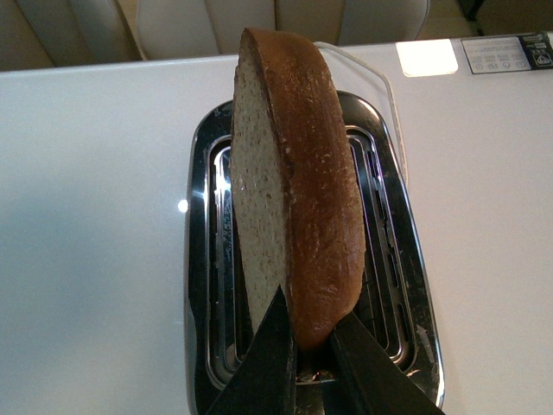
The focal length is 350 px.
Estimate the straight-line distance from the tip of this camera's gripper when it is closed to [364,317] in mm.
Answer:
136

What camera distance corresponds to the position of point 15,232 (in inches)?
17.44

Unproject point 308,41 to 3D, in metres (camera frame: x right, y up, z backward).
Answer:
(0.008, 0.046, -0.092)

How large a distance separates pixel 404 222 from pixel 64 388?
39.4cm

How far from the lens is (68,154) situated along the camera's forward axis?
48.8 cm

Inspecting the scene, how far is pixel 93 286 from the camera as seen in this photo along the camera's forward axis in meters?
0.413

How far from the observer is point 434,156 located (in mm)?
472

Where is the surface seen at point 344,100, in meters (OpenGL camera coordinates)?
(0.053, 0.086, -0.269)

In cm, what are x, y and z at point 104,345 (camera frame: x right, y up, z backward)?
(-19.5, -15.2, -38.8)

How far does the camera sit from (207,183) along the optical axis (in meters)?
0.248

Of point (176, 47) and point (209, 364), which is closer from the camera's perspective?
point (209, 364)

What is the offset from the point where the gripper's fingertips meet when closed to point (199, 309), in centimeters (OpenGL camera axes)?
(-5.6, -3.8, -11.1)

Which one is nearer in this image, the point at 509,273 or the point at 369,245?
the point at 369,245

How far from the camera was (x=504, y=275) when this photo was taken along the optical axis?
40.7 cm

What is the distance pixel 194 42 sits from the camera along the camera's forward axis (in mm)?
604

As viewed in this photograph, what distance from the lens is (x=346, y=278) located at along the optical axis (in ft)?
0.245

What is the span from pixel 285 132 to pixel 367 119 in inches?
7.99

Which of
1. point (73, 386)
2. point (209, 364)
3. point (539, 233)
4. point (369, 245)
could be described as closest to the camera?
point (209, 364)

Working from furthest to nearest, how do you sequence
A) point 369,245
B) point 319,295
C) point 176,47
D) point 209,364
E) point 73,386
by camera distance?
point 176,47, point 73,386, point 369,245, point 209,364, point 319,295

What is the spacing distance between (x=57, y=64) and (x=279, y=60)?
871mm

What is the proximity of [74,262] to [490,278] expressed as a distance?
1.661 ft

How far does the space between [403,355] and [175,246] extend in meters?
0.308

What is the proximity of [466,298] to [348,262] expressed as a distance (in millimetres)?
392

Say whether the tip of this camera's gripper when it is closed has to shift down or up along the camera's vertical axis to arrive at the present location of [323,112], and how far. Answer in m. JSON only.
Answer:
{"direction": "up", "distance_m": 0.046}

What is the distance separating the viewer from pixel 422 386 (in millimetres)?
191

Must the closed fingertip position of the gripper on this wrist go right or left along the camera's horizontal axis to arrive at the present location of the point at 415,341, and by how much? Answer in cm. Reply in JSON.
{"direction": "right", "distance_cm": 7.4}

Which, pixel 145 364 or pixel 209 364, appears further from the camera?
pixel 145 364
